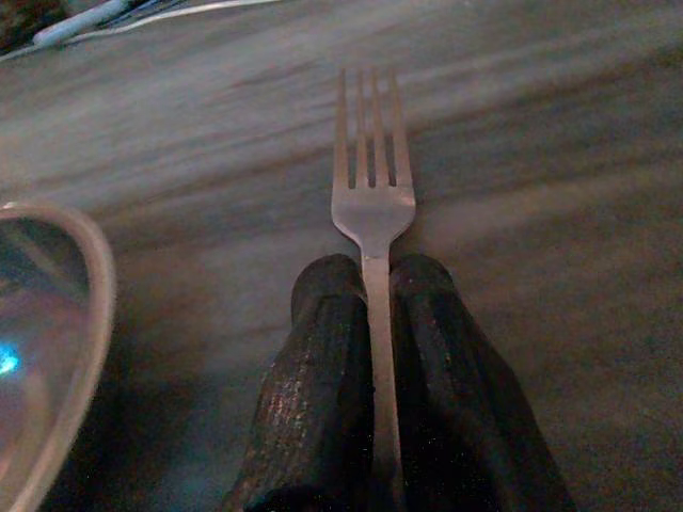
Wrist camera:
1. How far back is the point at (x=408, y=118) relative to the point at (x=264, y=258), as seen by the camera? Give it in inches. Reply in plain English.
My estimate is 0.9in.
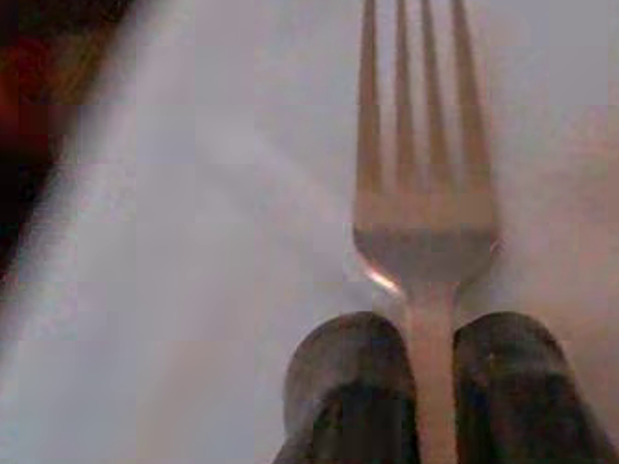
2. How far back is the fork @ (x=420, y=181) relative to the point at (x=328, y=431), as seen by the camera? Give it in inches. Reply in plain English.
My estimate is 2.2in.
